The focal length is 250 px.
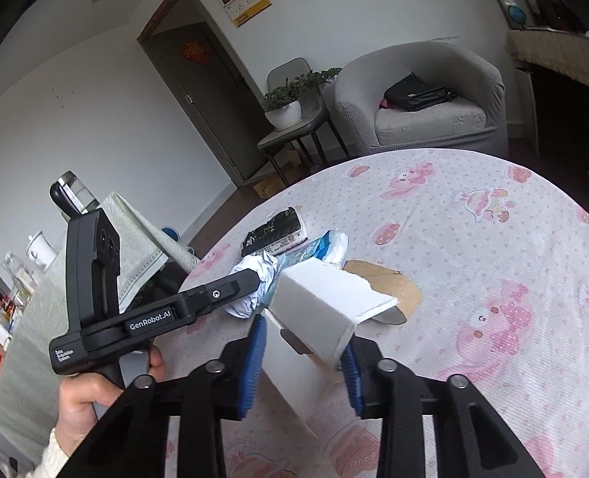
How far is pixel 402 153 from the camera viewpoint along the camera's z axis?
30.8 cm

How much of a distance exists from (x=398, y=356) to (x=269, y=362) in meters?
0.076

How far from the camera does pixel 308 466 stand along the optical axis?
0.095m

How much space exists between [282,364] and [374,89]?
136.2 centimetres

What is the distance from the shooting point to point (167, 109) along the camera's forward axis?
6.150 ft

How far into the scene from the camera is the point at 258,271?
0.193 m

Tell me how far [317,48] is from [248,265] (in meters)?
1.602

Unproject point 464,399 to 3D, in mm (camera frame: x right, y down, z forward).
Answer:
(52, 48, 49)

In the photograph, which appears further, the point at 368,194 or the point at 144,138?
the point at 144,138

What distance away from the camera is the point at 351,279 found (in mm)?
117

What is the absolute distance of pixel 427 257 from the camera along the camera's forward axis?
0.167m

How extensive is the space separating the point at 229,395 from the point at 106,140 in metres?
2.257

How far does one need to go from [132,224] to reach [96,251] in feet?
2.047

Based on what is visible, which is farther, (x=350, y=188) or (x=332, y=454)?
(x=350, y=188)

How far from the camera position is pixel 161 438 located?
1.83 inches

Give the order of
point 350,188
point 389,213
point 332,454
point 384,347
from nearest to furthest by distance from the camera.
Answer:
point 332,454
point 384,347
point 389,213
point 350,188

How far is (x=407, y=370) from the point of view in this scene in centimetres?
6.9

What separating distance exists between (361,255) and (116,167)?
2133 mm

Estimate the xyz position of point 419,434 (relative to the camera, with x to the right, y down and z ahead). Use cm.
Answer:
(3.1, 4.9, 4.1)

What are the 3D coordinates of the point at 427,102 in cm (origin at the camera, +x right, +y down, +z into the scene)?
(57.0, -60.9, 83.8)

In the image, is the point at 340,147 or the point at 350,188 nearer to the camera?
the point at 350,188

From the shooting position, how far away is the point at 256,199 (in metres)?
1.973

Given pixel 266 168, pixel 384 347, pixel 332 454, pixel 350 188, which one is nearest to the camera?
pixel 332 454
